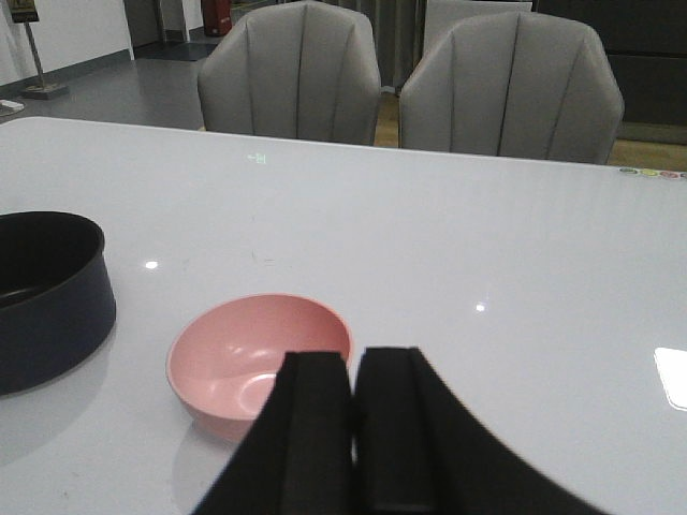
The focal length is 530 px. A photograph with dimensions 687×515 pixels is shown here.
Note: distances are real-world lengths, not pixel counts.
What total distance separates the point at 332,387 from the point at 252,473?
2.7 cm

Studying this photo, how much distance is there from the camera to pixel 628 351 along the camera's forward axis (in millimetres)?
475

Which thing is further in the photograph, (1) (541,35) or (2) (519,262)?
(1) (541,35)

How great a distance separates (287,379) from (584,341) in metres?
0.454

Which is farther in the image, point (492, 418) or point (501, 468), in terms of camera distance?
point (492, 418)

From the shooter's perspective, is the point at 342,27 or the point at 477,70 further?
the point at 342,27

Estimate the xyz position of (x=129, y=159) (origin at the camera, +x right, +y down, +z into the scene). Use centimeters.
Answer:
(-34.6, -14.1, 87.2)

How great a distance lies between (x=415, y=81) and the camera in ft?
3.942

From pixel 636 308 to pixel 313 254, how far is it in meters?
0.339

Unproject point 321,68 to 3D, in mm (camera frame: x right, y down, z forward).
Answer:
(-48, -452, 1353)

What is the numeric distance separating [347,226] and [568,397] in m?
0.333

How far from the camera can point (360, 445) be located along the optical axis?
8.7cm

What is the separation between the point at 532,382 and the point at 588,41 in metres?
0.973

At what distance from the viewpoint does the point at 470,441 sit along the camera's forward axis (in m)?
0.078

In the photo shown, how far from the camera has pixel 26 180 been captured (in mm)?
803

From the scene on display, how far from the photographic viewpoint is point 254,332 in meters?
0.440

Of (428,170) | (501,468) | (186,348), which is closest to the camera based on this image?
(501,468)

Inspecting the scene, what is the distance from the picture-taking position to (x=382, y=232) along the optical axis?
2.164 feet

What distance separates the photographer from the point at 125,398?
42.7 cm

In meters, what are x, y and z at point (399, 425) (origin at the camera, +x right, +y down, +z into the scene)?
(0.010, 0.030, 0.089)

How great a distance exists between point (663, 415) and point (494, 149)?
95.9 cm

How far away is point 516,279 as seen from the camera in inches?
22.47

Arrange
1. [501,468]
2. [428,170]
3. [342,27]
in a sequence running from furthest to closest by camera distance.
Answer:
[342,27] → [428,170] → [501,468]
